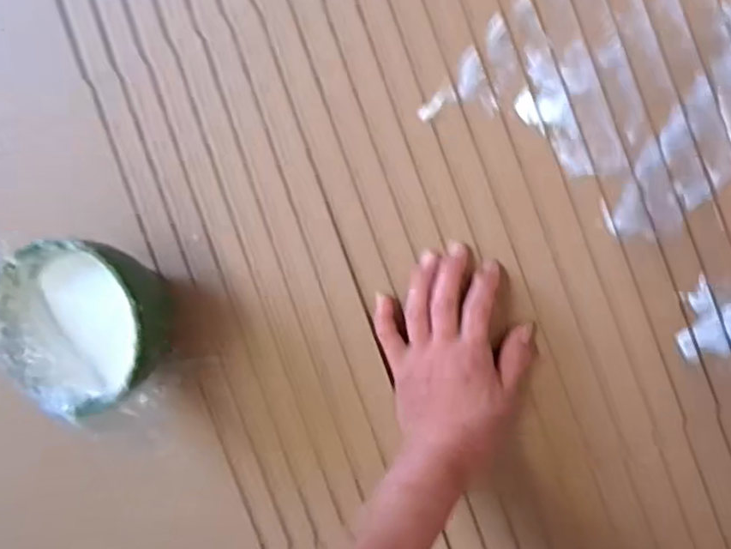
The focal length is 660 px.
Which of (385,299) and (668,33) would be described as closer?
(668,33)

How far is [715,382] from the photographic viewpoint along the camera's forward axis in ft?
1.52

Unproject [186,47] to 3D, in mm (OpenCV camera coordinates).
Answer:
(-140, -185, 572)

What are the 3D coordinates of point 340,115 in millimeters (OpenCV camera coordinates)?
(-17, -126, 531)

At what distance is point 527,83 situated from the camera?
0.48 m

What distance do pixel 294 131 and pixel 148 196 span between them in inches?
5.46

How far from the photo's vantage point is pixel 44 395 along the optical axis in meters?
0.55

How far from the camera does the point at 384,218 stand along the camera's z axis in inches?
20.87

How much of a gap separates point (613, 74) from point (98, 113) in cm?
42.9

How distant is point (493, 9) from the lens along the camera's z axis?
479 millimetres

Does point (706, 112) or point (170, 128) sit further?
point (170, 128)

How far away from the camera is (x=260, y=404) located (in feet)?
1.93

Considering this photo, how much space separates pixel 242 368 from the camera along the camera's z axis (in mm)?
586

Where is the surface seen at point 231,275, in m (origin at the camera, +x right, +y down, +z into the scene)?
(-0.104, 0.000, 0.576)

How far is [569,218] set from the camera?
19.02 inches

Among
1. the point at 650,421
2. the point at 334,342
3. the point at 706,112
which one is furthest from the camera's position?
the point at 334,342

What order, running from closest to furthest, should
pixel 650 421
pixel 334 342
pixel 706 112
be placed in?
pixel 706 112 < pixel 650 421 < pixel 334 342

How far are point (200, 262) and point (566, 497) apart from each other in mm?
354

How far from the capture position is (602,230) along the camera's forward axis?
1.561 ft

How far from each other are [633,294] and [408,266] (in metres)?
0.18

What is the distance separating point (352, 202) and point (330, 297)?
3.08 inches

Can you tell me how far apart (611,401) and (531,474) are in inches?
3.42

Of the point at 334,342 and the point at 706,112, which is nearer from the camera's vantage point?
the point at 706,112
